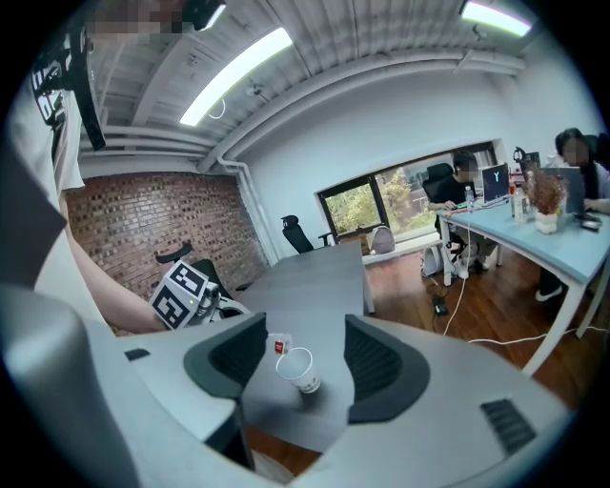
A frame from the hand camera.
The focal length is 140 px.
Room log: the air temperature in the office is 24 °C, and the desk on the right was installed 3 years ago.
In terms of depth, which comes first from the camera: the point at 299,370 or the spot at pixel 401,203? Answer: the point at 299,370
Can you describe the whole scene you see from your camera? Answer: I see an office with a brick wall, a wooden floor and windows looking out onto greenery. A dark grey table with a few things on it stretches out ahead, and two people sit at a light blue desk on the right. Part of a person's arm and a device with black-and-white square markers are on the left.
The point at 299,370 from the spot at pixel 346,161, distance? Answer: 2.28 metres
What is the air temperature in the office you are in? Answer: 24 °C
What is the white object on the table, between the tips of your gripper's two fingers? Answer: A white paper cup
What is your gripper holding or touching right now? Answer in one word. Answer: Nothing
